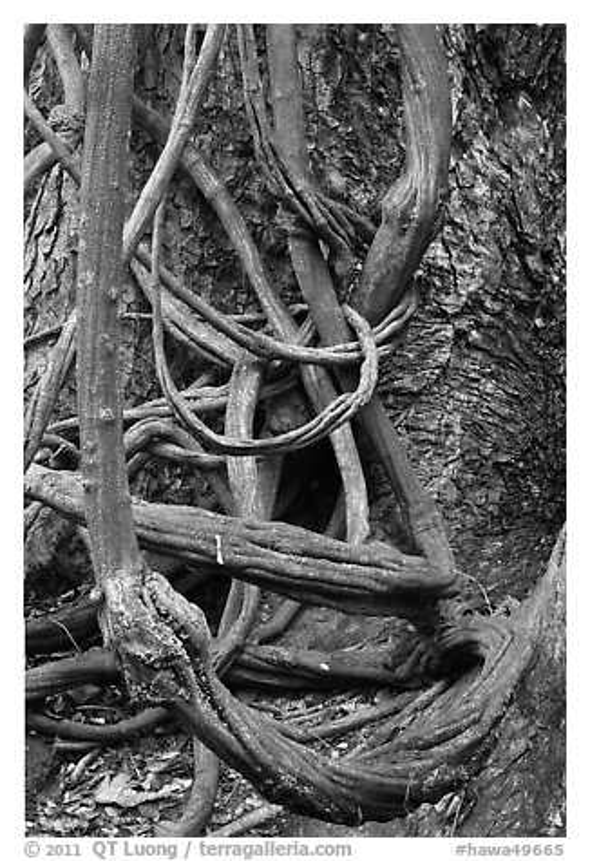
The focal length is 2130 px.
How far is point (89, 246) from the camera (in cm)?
349.2
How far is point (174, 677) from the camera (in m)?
3.523
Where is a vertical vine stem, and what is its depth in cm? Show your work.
Position in the image: (104, 308)
Opposite edges: (104, 26), (104, 585)
Apparent size = 585 - 26 = 559 px
Physical size ~ 92.0 cm
Distance from the camera = focal length * physical size / apparent size = 2130 * 92.0 / 559 = 350.6 cm
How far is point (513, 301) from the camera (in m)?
4.515
